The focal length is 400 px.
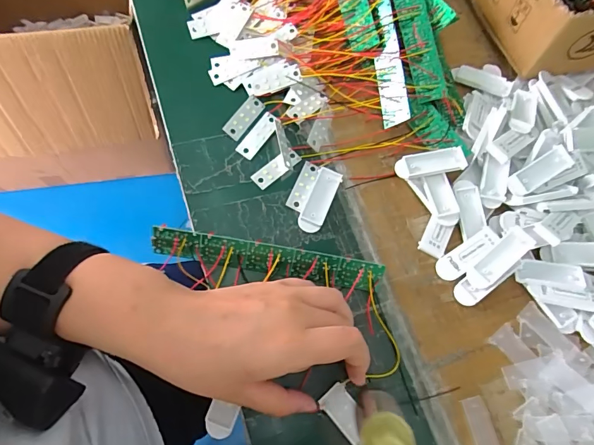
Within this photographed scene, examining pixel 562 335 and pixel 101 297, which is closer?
pixel 101 297

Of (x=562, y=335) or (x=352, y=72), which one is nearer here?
(x=562, y=335)

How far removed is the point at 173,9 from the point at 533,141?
1.180 feet

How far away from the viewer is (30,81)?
0.70m

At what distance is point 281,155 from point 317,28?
13.2 cm

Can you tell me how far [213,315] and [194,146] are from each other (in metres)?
0.16

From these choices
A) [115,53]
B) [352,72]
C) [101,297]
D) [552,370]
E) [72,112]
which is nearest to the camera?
[101,297]

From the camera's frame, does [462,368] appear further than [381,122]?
No

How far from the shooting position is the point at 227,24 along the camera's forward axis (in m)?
0.38

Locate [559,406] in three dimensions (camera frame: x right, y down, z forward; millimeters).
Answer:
(192, 134, 290)

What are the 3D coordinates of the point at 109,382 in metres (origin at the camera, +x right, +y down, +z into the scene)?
(-0.154, 0.131, 0.325)

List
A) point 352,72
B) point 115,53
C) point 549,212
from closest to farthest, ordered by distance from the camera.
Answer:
point 549,212 → point 352,72 → point 115,53

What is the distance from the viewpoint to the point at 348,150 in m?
0.35

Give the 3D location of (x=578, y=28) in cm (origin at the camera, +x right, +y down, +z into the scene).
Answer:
(23.6, -16.3, 33.4)

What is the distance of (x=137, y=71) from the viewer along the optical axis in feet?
2.42

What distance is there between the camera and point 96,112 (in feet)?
2.59

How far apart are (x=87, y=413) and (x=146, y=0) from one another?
37.5 centimetres

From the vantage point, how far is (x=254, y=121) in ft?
1.17

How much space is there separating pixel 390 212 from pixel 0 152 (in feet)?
2.71

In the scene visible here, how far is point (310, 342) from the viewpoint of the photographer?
0.24 meters

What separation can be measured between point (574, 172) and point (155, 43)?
15.57 inches

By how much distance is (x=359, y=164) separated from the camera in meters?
0.35

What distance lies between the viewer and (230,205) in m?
0.33
